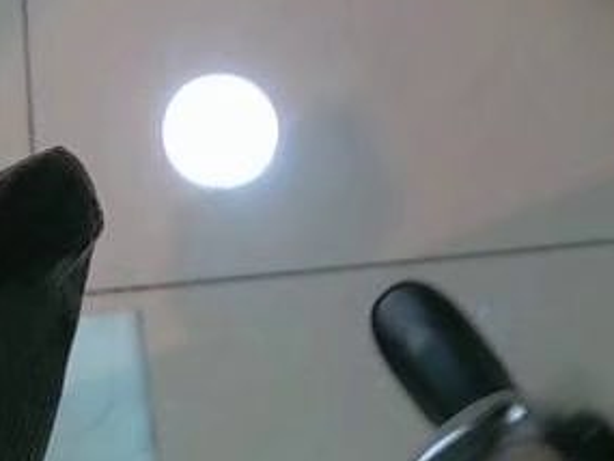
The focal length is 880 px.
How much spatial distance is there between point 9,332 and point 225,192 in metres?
0.584

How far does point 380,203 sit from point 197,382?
18.9 cm

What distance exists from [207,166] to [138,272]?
3.75 inches

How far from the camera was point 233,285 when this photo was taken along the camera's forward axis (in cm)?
66.2

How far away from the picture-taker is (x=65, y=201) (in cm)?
9.3

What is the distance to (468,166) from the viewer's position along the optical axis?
638 mm

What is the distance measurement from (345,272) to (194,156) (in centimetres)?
14.3

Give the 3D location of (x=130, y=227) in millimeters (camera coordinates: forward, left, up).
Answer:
(671, 134, 3)

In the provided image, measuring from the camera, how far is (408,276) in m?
0.646

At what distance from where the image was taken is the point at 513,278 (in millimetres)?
638

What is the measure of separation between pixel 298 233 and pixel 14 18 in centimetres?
28.8

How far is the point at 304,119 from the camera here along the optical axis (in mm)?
650

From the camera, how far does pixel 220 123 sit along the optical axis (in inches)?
25.92

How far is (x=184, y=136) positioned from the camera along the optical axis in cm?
66.2

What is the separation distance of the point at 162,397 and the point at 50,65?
0.270 meters

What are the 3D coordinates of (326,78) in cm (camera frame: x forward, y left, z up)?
(64.7, -1.5, 11.4)

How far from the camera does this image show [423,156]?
64.2 cm

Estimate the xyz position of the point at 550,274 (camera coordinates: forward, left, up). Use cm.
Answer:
(63.5, -17.4, -3.1)
